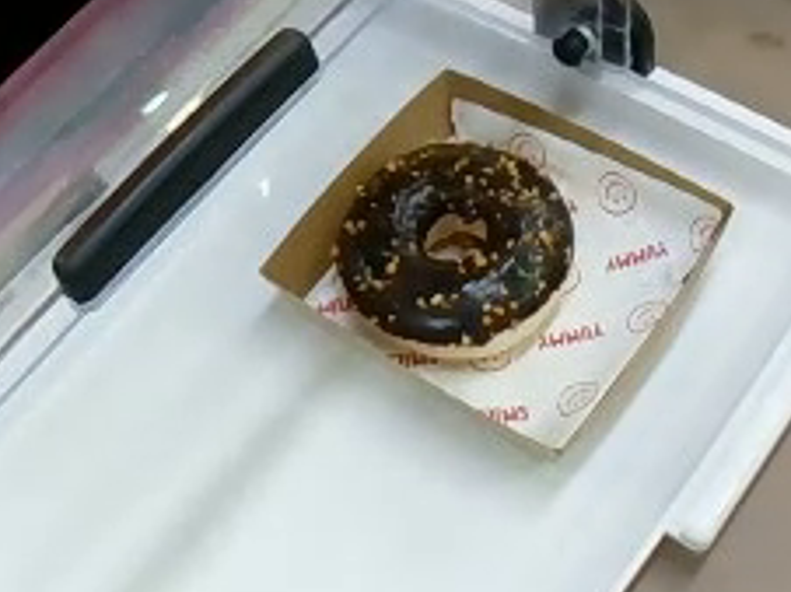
How wide does the chocolate donut near 453,246 measure? Answer in a sentence. -> That'd be about 9.0 cm.
